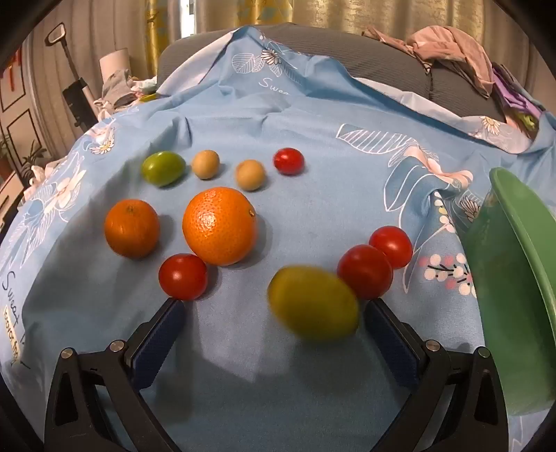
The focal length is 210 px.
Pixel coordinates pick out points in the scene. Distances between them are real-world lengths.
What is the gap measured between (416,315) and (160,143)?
270mm

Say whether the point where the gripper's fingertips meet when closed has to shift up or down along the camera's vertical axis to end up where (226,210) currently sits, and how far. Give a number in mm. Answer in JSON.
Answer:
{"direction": "up", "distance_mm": 51}

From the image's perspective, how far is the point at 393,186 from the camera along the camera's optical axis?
174 mm

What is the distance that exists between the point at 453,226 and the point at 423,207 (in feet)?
0.12

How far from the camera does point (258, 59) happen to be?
14.63 inches

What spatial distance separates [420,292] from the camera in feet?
0.34

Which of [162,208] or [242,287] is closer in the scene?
[242,287]

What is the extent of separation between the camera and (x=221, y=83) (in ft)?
1.18

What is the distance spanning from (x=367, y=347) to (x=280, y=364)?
0.05m

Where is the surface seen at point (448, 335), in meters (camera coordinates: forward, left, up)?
(0.075, -0.089, -0.050)

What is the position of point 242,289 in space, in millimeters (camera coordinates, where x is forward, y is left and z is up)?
(119, 20, -29)

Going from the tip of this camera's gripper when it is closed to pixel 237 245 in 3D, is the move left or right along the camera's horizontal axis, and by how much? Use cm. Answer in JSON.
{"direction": "left", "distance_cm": 2.2}

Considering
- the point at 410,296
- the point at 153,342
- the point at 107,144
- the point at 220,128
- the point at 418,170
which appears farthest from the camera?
the point at 107,144

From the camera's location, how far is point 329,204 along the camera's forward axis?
16.7 cm

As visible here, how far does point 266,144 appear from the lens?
0.22 m

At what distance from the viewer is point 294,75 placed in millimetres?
371

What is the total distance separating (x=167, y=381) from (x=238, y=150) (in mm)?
216

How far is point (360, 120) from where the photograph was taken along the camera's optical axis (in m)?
0.30

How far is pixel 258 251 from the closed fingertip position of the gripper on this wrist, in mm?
32

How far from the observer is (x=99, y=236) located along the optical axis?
0.13 metres

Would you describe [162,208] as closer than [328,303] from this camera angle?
No

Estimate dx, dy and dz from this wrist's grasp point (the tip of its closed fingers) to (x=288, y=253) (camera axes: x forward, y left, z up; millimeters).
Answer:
(7, -7, 27)

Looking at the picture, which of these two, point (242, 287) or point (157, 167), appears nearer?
point (242, 287)

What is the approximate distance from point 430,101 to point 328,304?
52.5 cm

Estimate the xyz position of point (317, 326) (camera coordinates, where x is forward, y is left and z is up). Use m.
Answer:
(0.086, -0.017, -0.038)

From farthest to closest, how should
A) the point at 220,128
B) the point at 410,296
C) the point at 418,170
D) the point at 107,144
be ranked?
the point at 107,144, the point at 220,128, the point at 418,170, the point at 410,296
